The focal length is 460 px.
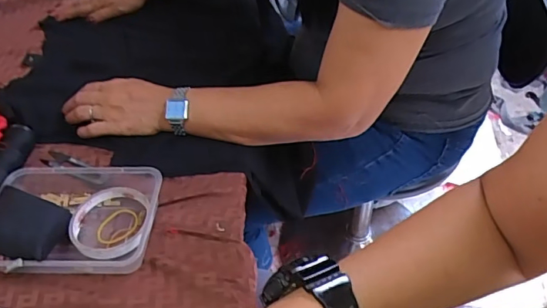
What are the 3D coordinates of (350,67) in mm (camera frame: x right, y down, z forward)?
(85, -96, 513)

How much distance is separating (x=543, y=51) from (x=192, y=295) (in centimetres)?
64.2

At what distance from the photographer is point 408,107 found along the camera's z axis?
0.67m

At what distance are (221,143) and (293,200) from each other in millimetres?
165

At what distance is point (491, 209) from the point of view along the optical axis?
1.109 feet

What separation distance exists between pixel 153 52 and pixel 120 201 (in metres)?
0.28

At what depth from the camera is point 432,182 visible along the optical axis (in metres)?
0.77

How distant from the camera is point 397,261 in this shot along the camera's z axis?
0.31 meters

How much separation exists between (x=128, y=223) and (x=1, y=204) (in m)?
0.12

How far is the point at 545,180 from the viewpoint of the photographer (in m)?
0.28

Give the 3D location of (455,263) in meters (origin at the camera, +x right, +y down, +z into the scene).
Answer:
(0.125, 0.075, 0.319)

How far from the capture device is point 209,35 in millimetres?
743

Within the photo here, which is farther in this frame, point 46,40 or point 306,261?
point 46,40

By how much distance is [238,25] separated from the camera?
0.78m

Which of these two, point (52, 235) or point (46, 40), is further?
point (46, 40)

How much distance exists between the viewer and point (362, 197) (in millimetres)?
726

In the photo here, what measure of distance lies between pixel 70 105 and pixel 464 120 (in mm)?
556

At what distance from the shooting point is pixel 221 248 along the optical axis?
48.4cm

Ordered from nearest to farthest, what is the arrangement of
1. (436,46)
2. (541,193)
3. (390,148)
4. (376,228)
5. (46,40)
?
(541,193) → (436,46) → (390,148) → (46,40) → (376,228)

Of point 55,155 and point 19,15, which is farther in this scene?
point 19,15

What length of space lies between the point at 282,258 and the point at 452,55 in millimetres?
730

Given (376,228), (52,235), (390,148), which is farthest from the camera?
(376,228)

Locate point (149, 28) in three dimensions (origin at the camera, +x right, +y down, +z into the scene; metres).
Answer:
(-0.200, -0.201, 0.745)
